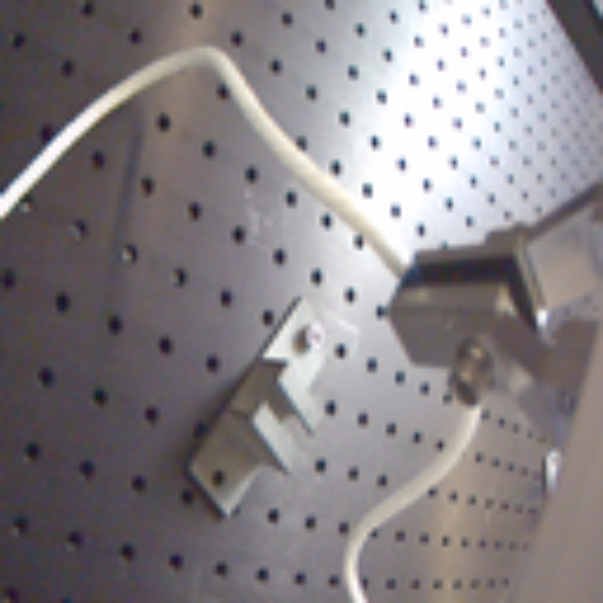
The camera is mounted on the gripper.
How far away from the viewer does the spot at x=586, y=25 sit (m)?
0.936 m
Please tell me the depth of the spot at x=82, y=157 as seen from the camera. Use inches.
7.7 in
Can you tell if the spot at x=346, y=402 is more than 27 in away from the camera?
No
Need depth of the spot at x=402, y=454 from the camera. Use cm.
30.6 cm
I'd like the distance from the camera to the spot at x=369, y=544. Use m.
0.289 m
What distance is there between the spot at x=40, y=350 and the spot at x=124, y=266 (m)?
0.047 m
